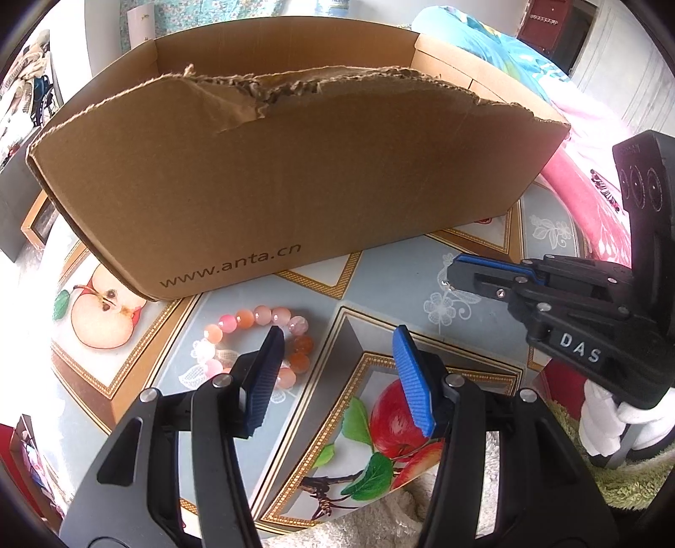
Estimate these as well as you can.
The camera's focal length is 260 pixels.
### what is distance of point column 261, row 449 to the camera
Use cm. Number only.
9.8

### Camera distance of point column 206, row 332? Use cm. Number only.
11.7

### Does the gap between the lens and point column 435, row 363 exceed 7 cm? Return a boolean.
True

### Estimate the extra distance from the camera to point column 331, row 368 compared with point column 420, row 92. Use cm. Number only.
5.4

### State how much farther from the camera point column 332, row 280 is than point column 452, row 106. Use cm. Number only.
7.2

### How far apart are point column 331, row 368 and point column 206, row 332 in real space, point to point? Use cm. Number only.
6.7

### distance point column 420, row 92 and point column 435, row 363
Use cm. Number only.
9.6

